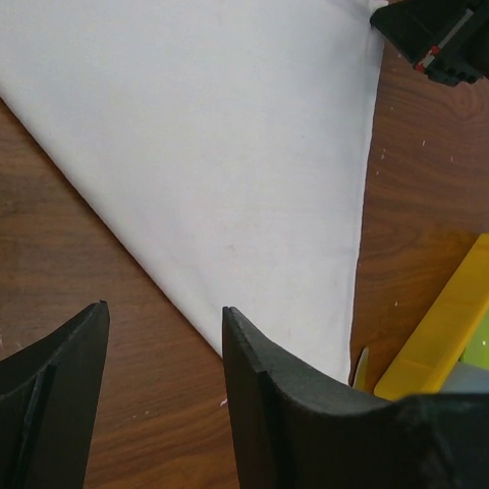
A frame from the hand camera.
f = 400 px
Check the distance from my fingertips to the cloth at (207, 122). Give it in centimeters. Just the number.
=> 17.1
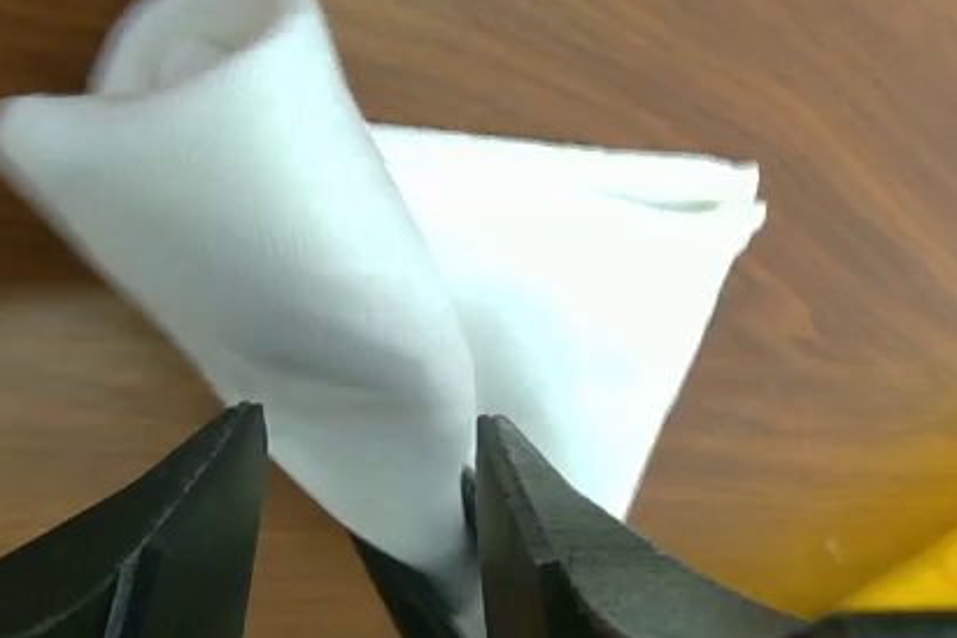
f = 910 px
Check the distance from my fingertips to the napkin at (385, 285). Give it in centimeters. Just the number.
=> 2.4
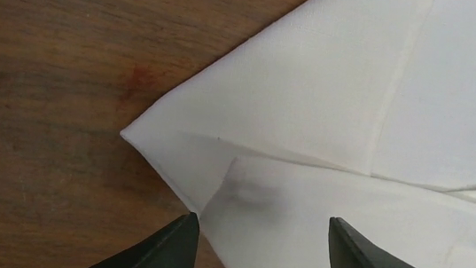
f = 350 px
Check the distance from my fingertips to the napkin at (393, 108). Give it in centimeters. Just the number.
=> 11.7
